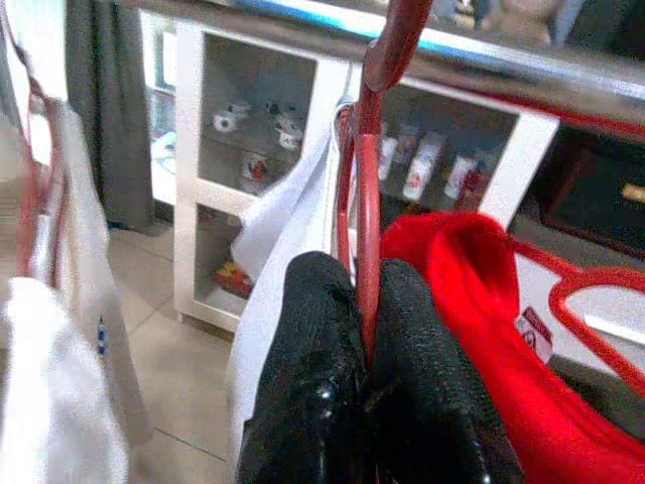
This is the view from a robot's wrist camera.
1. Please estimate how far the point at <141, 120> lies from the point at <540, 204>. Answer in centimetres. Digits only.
106.6
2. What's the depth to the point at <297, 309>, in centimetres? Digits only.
7.0
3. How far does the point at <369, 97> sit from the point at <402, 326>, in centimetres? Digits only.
4.7
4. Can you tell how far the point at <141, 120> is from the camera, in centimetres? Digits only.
118.3
